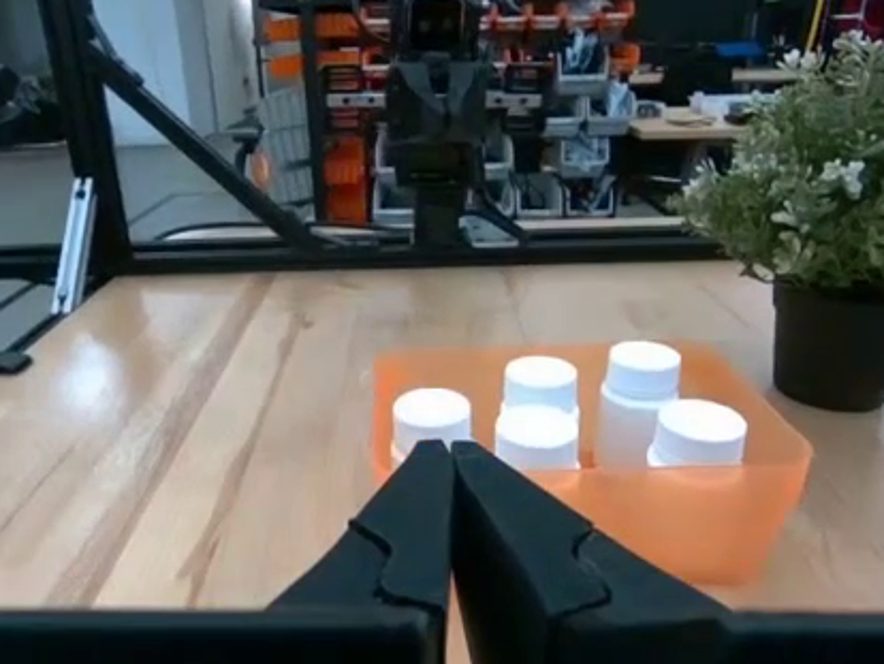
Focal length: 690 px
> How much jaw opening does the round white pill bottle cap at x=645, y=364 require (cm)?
Around 3.3 centimetres across.
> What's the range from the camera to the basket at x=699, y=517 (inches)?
Around 10.9 inches.
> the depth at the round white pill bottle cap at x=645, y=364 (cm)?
Its depth is about 33.3 centimetres.
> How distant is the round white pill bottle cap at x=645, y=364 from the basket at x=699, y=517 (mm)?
About 83 millimetres apart.
